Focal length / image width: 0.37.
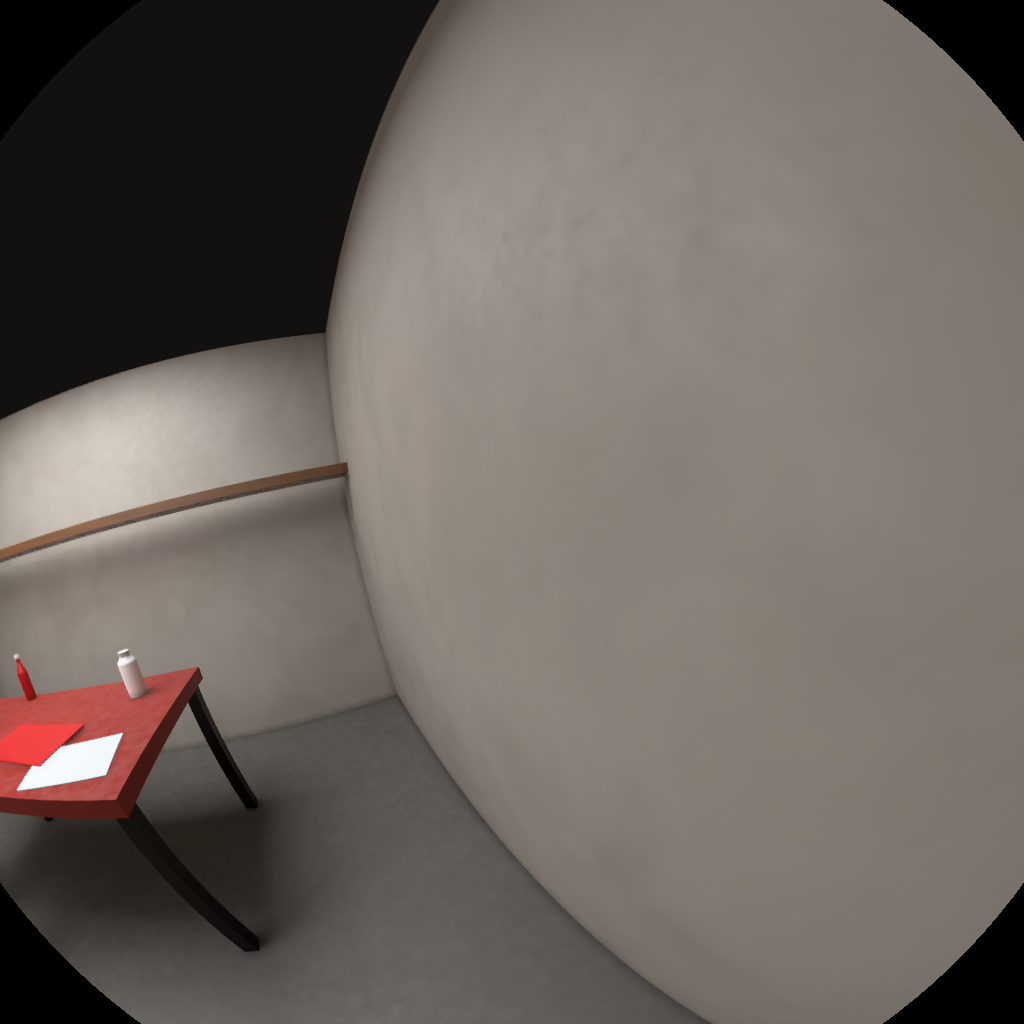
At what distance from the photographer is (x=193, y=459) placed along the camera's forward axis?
169.5 centimetres

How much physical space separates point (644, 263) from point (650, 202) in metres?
0.052

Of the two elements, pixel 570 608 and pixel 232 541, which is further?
pixel 232 541

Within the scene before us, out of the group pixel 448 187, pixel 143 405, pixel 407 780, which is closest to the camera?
pixel 448 187

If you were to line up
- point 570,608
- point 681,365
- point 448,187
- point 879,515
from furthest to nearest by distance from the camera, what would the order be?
point 448,187
point 570,608
point 681,365
point 879,515

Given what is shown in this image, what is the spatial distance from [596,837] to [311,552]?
212.2 cm

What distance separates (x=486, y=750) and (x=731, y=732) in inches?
29.62

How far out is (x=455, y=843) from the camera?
1006mm

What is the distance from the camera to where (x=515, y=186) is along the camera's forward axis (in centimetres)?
31.9

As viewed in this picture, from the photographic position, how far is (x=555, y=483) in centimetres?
38.4

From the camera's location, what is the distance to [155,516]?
141.6cm

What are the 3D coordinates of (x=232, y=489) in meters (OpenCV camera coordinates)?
(-1.388, -0.112, 1.538)

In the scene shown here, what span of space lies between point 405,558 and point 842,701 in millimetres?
1023

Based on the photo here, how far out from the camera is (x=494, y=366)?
17.24 inches

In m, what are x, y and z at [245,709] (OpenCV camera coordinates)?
(-1.676, 1.242, 1.759)

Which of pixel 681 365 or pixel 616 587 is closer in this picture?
pixel 681 365

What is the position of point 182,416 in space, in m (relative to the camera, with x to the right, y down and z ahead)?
(-1.994, -0.578, 1.647)

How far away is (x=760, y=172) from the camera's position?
129 millimetres

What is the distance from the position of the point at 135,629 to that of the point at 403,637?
1879mm

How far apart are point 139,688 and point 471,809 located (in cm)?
137.9

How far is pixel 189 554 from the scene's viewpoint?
167.0cm

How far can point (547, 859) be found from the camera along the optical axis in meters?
0.665
